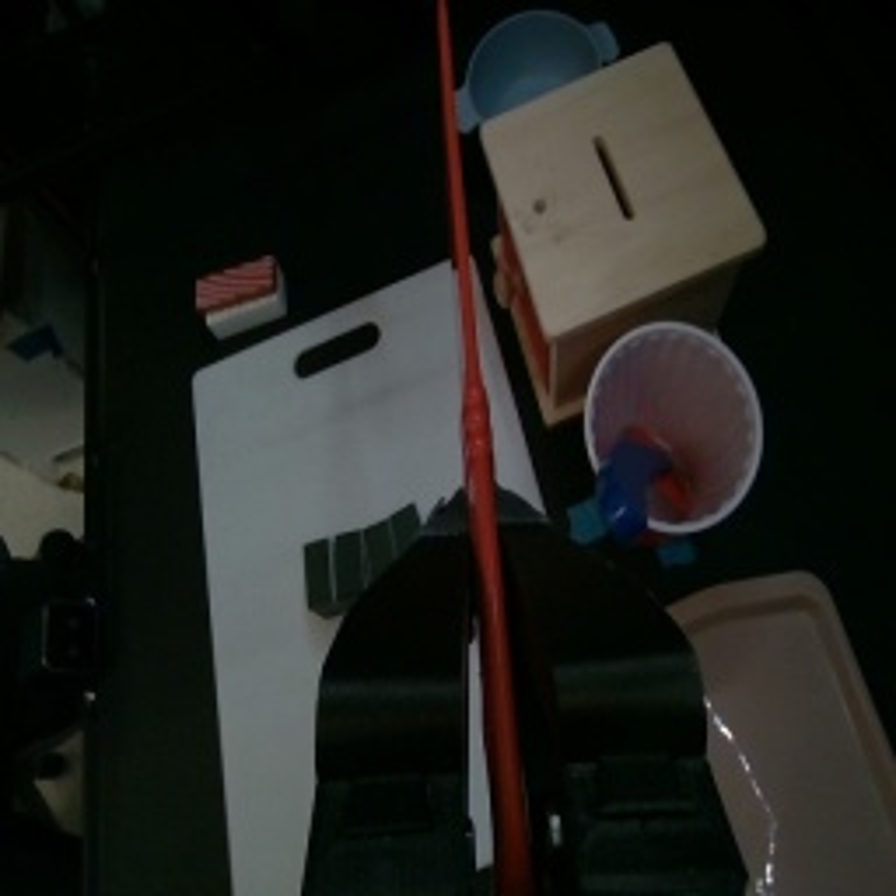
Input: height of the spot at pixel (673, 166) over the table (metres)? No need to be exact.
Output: The spot at pixel (673, 166) is 0.11 m above the table.
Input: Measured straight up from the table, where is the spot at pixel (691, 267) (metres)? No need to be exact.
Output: Relative to the table, the height of the spot at pixel (691, 267) is 0.11 m.
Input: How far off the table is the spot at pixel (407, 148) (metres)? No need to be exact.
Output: The spot at pixel (407, 148) is 0.00 m above the table.
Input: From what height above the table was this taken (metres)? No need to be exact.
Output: The lens's height over the table is 0.41 m.
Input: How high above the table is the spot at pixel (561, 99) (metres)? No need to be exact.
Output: Measured up from the table, the spot at pixel (561, 99) is at 0.11 m.
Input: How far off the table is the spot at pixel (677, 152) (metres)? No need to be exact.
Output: Measured up from the table, the spot at pixel (677, 152) is at 0.11 m.
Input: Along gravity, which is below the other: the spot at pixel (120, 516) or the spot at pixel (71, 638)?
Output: Of the spot at pixel (120, 516) and the spot at pixel (71, 638), the spot at pixel (120, 516) is lower.
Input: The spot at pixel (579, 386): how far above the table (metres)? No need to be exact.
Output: Measured up from the table, the spot at pixel (579, 386) is at 0.03 m.
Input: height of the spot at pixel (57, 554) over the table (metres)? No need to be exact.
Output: Measured up from the table, the spot at pixel (57, 554) is at 0.03 m.
